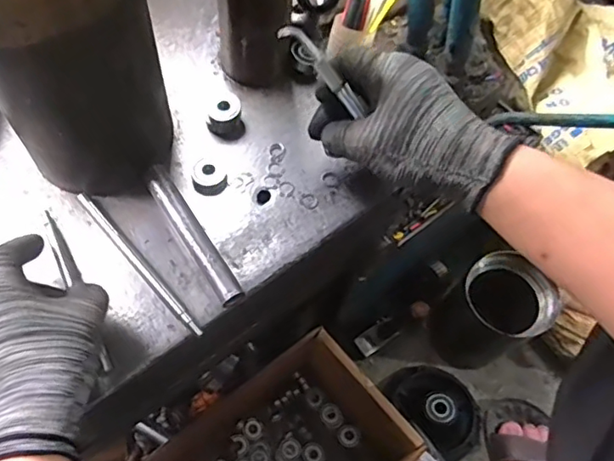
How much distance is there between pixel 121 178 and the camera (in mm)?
461

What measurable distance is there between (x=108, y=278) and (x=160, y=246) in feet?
0.167

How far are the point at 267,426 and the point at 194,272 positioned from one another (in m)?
0.421

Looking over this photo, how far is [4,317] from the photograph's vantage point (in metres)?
0.325

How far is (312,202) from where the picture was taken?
1.607 ft

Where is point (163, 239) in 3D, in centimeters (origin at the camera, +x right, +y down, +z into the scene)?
(-12.4, 0.9, 46.1)

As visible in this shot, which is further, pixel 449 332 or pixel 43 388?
pixel 449 332

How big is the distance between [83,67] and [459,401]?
71.6cm

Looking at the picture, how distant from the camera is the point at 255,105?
0.535 metres

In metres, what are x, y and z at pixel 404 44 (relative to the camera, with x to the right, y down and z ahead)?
(0.100, -0.199, 0.658)

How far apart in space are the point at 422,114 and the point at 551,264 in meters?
0.131

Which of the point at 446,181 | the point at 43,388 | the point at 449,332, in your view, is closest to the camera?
the point at 43,388

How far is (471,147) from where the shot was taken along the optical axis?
15.65 inches

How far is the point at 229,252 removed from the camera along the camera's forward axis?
46.2cm

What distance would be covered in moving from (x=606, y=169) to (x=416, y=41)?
0.441m

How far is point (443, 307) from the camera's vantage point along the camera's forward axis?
0.902m

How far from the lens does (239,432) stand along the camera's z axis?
30.81 inches

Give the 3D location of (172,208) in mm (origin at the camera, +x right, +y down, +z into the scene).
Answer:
(-114, -17, 456)

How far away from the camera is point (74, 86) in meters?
0.370

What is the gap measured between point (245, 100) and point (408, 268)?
1.471 feet

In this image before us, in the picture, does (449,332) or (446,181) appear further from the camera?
(449,332)

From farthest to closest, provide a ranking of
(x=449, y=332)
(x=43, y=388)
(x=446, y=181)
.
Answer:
1. (x=449, y=332)
2. (x=446, y=181)
3. (x=43, y=388)
